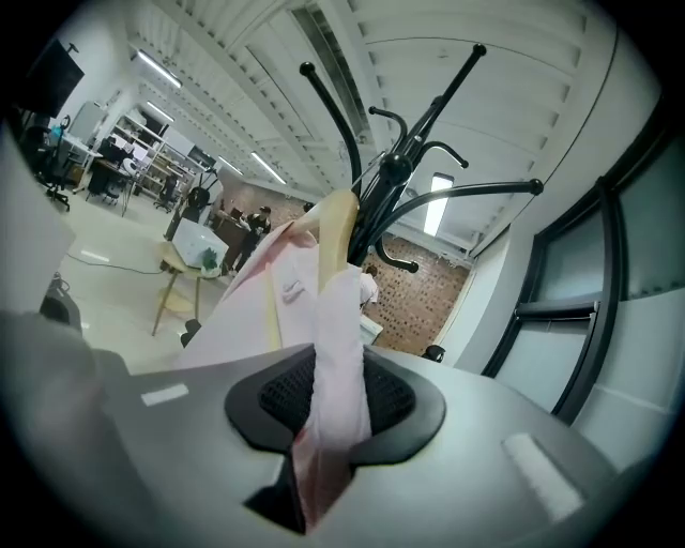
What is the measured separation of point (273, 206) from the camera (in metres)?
4.711

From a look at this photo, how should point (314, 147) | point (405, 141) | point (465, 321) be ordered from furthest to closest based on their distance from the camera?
1. point (314, 147)
2. point (465, 321)
3. point (405, 141)

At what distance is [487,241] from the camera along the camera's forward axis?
1803 millimetres

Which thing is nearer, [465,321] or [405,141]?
[405,141]

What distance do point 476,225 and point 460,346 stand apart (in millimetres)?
1746

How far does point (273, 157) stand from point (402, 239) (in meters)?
3.797

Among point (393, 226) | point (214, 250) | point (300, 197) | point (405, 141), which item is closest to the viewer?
point (405, 141)

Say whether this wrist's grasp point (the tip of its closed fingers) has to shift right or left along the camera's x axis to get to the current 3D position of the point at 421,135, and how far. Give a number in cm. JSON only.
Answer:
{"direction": "right", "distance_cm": 12.8}

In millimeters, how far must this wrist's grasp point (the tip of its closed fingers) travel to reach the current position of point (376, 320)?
2903

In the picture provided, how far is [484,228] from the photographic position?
6.165 feet

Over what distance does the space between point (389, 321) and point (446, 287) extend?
1176mm

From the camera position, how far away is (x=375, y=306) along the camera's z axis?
2.869 m

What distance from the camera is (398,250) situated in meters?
2.960

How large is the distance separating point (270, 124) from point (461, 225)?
3.774 meters

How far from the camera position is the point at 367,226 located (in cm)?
18.7

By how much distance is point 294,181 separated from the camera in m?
4.397

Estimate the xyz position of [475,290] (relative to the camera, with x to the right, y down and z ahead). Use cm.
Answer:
(173.3, 29.8, 174.1)

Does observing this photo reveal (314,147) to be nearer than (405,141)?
No

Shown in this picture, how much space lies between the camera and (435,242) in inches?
105.80

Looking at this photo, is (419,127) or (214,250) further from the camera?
(214,250)

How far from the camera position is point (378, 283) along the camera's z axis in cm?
295.6

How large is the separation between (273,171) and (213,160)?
3449mm

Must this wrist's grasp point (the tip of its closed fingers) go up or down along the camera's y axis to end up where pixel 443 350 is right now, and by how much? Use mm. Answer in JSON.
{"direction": "down", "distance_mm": 806}

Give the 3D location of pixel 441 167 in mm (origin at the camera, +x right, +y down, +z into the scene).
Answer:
(1138, -1159, 1509)

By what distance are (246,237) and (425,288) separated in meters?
3.261

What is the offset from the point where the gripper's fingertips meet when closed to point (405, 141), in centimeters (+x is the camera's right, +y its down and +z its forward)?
(9.8, -23.7, 8.4)

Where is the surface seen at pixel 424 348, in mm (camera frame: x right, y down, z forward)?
(1371, 1358, 2375)
